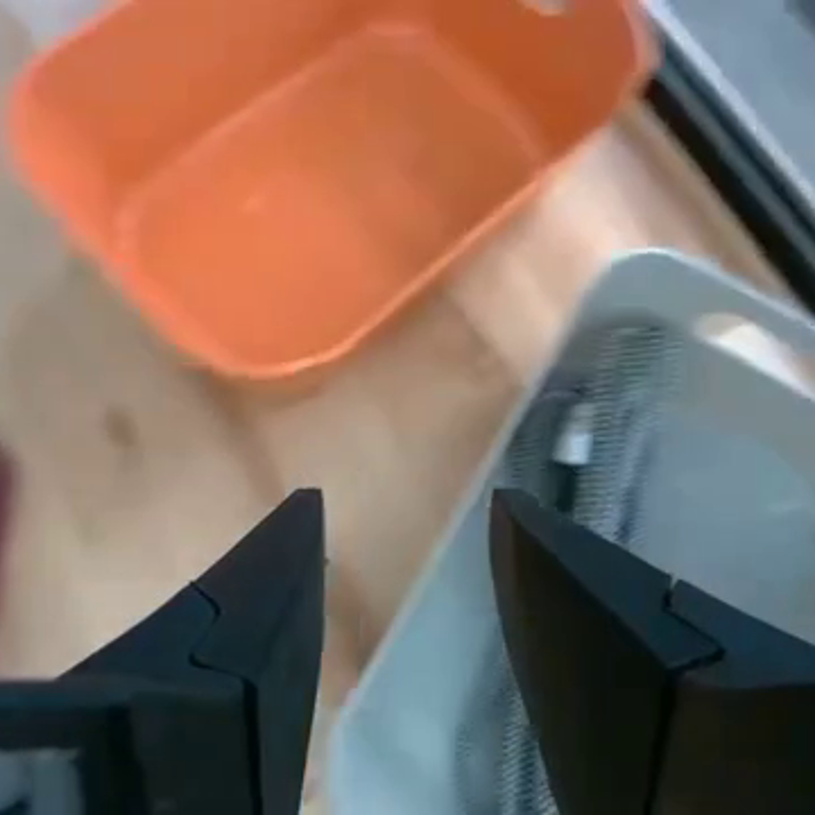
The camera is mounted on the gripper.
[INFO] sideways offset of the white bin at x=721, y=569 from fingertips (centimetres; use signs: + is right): 12.7
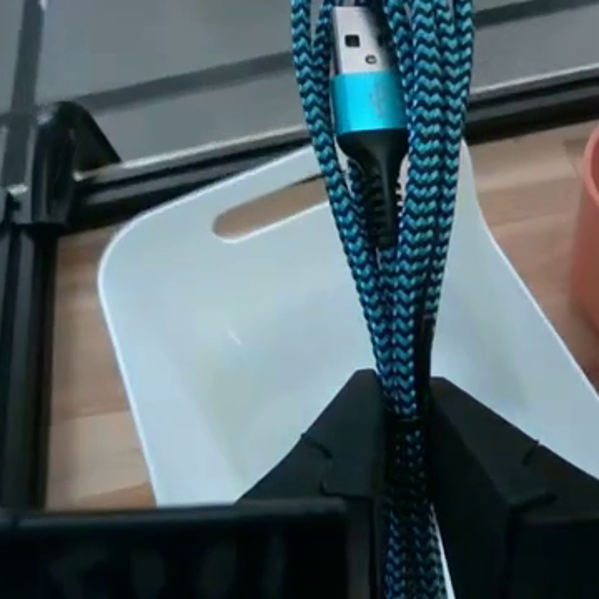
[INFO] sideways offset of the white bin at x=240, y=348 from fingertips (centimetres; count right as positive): -6.4
